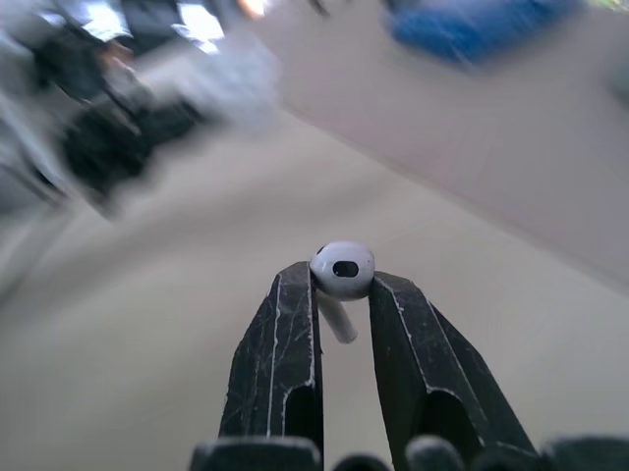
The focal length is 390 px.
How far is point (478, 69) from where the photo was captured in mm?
413

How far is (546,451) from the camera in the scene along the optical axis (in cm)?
5.1

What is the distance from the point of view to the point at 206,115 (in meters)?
0.230

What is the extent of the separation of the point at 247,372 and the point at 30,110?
0.798ft

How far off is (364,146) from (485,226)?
140mm

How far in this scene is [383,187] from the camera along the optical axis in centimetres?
32.2

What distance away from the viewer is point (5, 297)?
1.075ft

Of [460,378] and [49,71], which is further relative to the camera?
[49,71]

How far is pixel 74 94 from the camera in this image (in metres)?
0.224

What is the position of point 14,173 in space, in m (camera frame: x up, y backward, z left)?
(0.044, -0.261, 0.209)

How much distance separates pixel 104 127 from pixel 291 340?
0.227 meters

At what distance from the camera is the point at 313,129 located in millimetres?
397

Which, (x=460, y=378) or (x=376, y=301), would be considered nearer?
(x=460, y=378)

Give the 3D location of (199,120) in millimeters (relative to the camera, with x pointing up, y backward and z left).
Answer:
(71, -232, 72)

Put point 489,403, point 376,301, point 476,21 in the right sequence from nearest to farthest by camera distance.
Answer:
1. point 489,403
2. point 376,301
3. point 476,21

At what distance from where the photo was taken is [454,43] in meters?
0.414

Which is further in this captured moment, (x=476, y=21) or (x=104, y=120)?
(x=476, y=21)

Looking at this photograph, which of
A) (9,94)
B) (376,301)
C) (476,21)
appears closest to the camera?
(376,301)

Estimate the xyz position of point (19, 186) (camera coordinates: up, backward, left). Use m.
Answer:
(0.036, -0.268, 0.212)

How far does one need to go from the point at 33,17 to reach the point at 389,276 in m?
0.241

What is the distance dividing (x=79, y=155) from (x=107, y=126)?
1.17 inches

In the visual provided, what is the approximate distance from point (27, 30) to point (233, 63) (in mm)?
109

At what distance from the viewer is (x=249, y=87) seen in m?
0.221
